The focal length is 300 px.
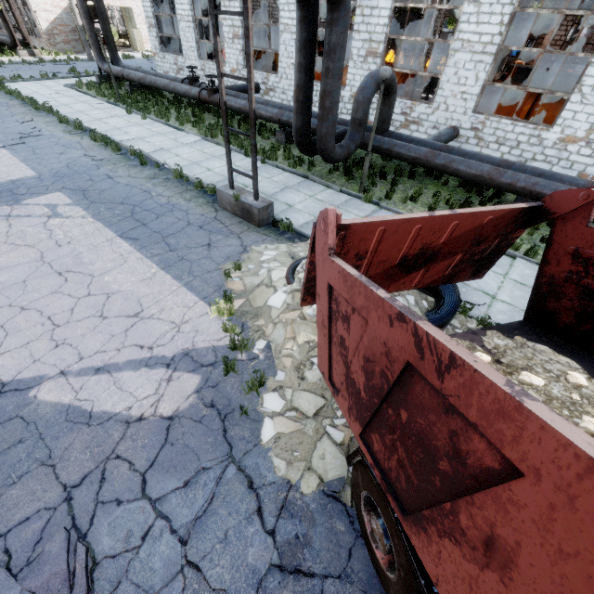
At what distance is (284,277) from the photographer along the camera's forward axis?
19.3 feet

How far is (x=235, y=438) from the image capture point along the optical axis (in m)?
4.18

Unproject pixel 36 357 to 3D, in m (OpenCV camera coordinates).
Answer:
(-4.34, 1.01, 4.95)

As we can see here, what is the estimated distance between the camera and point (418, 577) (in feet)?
7.11

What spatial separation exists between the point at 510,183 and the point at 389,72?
474cm

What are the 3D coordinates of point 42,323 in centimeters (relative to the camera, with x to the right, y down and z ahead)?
(-470, 49, 548)

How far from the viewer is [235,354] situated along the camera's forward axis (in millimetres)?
5203

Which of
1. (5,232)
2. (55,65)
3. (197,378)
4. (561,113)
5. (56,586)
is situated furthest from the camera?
(55,65)

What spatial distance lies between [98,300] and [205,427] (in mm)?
3672

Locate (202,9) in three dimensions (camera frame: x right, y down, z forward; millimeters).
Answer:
(-7454, -22729, 23500)

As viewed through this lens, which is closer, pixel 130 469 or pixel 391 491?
pixel 391 491

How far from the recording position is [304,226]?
8430mm

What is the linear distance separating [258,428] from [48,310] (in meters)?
4.74

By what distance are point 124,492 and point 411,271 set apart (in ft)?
15.2

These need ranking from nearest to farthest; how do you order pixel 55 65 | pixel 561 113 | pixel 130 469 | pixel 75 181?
pixel 130 469 < pixel 75 181 < pixel 561 113 < pixel 55 65

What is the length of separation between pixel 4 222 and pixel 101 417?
279 inches

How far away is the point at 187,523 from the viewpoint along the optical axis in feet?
11.3

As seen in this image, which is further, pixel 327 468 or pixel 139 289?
pixel 139 289

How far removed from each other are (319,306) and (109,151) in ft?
43.0

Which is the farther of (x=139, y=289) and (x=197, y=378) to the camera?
(x=139, y=289)

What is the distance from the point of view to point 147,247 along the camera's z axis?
24.1 feet

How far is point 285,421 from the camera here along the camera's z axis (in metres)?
4.32

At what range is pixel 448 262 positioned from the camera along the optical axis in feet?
13.6
